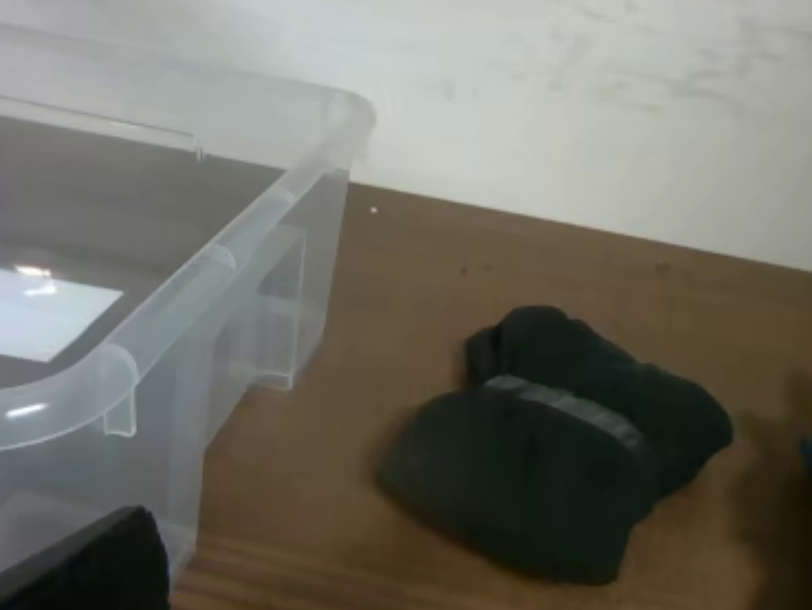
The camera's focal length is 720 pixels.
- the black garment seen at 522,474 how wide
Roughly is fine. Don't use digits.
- four inches
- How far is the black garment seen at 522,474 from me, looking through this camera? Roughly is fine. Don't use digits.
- twelve inches
